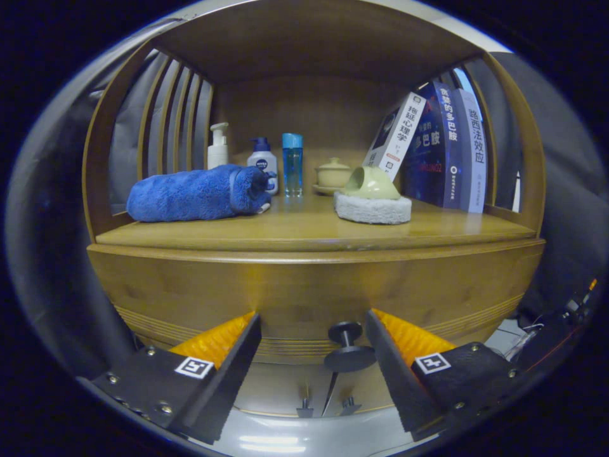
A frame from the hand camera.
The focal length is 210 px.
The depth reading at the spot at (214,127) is 34.7 cm.
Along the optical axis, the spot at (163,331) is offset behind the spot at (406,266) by 2.1 cm.
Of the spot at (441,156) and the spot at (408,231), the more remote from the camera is the spot at (441,156).
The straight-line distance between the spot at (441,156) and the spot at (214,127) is 42.2 cm.
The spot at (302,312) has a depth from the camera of 13.9 cm.
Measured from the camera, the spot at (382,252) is 13.7 cm away.
